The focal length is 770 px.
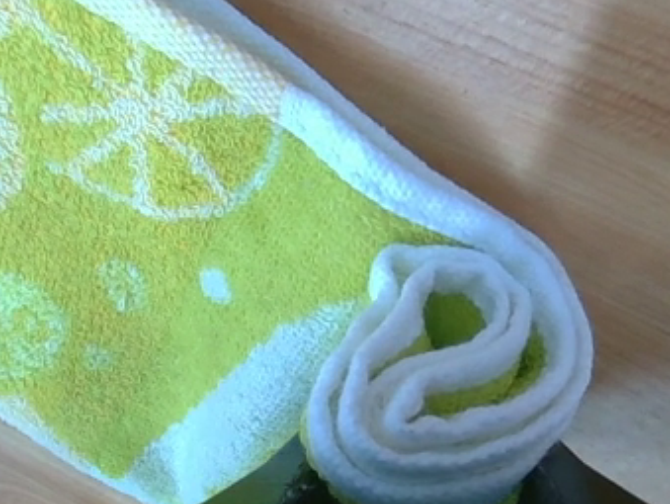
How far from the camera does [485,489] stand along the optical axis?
0.372 feet

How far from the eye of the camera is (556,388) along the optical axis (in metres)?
0.112

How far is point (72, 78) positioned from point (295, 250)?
0.151 feet

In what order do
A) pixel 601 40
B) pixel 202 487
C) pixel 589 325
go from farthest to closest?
pixel 202 487 > pixel 589 325 > pixel 601 40

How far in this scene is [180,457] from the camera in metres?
0.179

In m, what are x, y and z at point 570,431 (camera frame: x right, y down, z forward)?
(0.044, 0.034, 0.138)

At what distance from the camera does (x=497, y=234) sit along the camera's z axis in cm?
11.6

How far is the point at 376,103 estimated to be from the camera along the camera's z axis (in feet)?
0.399

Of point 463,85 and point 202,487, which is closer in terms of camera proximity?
point 463,85

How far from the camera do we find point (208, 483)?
17.7cm

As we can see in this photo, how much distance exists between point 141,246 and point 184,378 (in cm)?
3.2

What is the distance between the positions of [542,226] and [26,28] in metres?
0.089

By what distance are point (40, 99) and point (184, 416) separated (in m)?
0.071

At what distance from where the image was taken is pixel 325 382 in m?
0.116

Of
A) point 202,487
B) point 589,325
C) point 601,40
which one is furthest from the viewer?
point 202,487

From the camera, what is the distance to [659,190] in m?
0.106

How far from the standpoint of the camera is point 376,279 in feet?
0.398

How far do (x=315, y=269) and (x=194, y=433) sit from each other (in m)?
0.061

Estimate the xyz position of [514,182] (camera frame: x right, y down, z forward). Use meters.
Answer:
(0.028, -0.011, 0.117)

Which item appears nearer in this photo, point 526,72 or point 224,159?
point 526,72

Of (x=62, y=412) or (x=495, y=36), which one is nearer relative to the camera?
(x=495, y=36)

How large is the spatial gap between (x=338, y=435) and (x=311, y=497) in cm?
1.7

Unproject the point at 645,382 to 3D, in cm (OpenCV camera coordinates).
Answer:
(5.3, 2.2, 12.5)
